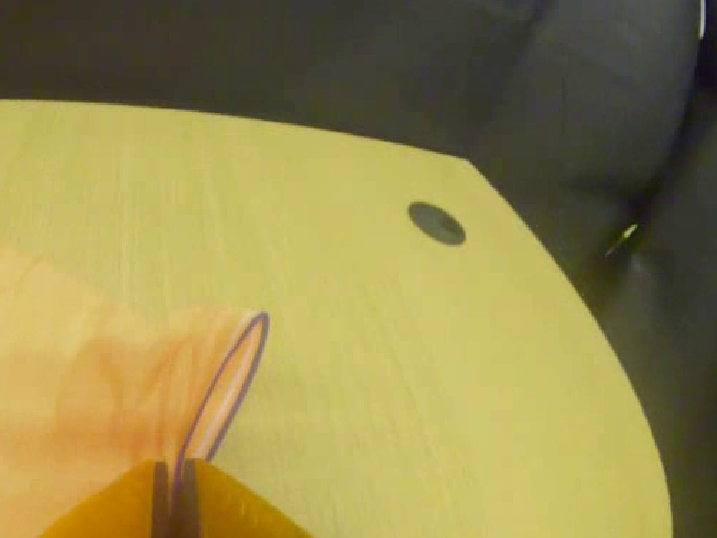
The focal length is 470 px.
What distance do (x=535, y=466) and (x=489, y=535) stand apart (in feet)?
0.18

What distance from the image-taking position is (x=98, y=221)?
0.21 metres

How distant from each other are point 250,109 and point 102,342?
1.022 feet

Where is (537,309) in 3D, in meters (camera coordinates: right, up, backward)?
(0.138, -0.032, -0.328)

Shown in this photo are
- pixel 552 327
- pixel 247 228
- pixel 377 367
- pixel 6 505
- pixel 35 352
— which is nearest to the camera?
pixel 6 505

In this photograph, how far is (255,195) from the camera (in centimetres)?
28.6

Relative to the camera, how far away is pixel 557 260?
59.5 centimetres

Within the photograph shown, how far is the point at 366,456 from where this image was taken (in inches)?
7.18

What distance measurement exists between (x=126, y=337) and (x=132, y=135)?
19.8 cm

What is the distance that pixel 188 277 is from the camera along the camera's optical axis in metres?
0.21

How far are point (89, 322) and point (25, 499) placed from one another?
3.54 inches

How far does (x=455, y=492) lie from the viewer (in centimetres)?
18.8

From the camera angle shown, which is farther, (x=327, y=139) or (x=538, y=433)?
(x=327, y=139)

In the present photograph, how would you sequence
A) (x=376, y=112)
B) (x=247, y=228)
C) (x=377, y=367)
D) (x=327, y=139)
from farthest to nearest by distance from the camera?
(x=376, y=112), (x=327, y=139), (x=247, y=228), (x=377, y=367)

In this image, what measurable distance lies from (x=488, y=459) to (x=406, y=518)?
0.06 metres

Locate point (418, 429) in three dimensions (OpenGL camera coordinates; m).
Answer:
(0.033, -0.082, -0.205)

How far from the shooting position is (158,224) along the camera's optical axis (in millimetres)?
230

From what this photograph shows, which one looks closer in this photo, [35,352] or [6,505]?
[6,505]

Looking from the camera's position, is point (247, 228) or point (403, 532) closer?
point (403, 532)

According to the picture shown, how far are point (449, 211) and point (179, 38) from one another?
0.28 metres

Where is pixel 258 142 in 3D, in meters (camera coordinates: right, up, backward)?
(-0.074, 0.113, -0.346)

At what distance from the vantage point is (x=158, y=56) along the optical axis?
12.90 inches

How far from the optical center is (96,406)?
0.14 meters
